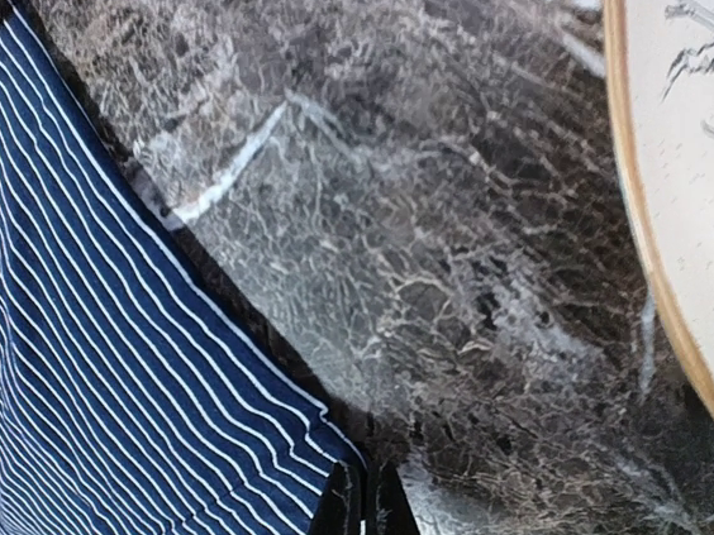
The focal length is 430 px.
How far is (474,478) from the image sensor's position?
0.303 feet

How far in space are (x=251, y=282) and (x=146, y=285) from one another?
0.032 metres

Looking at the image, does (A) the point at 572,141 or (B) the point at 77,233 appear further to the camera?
(B) the point at 77,233

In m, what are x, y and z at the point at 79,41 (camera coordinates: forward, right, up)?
(0.110, -0.092, 0.076)

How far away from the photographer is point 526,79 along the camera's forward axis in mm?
82

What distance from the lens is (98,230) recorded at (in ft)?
0.360

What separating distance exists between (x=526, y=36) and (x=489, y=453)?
0.094 m

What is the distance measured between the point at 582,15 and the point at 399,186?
0.192 ft

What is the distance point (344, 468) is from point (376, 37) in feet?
0.326

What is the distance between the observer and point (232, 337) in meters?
0.102

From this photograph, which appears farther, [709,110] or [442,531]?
[442,531]

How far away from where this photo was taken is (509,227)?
86mm

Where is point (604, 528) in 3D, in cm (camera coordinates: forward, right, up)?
(8.5, 6.4, -6.7)

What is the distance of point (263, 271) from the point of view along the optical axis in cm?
10.0

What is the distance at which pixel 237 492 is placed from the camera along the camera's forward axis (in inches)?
4.21

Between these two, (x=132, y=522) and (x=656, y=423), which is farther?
(x=132, y=522)

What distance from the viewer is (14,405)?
0.425 feet
